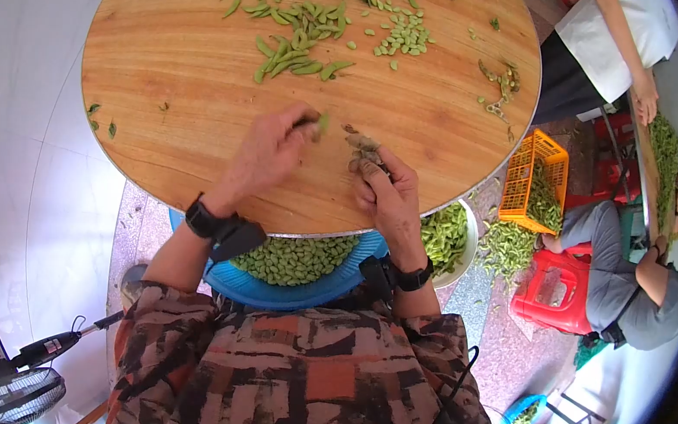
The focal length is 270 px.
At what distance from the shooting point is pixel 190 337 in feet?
0.920

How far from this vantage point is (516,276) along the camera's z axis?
3.907 feet

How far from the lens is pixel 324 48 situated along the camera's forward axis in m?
0.361

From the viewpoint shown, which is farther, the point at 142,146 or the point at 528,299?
the point at 528,299

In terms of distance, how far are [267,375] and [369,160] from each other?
26.6cm

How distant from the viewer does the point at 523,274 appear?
3.926ft

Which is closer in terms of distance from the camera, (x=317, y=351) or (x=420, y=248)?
(x=317, y=351)

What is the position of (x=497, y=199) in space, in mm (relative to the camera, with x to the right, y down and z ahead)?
(814, -40, 1182)

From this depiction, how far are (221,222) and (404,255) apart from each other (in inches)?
8.87

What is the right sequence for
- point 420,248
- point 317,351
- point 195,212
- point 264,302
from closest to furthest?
point 195,212
point 317,351
point 420,248
point 264,302

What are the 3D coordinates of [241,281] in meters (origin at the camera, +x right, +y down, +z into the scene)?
(-0.165, 0.123, 0.428)

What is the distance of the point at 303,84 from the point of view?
1.175 ft

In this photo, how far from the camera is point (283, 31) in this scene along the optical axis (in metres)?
0.352

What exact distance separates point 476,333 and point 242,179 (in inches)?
57.06

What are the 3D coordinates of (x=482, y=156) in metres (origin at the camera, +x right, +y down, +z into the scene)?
(0.236, -0.082, 0.380)

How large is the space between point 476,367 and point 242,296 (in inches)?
57.81

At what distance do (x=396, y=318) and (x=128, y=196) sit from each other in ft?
4.406

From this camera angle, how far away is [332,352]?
0.281 m

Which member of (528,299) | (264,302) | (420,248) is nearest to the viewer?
(420,248)

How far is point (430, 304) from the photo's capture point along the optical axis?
14.74 inches

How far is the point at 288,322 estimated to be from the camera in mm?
319

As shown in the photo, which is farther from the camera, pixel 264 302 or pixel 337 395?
pixel 264 302

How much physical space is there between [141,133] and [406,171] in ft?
1.351
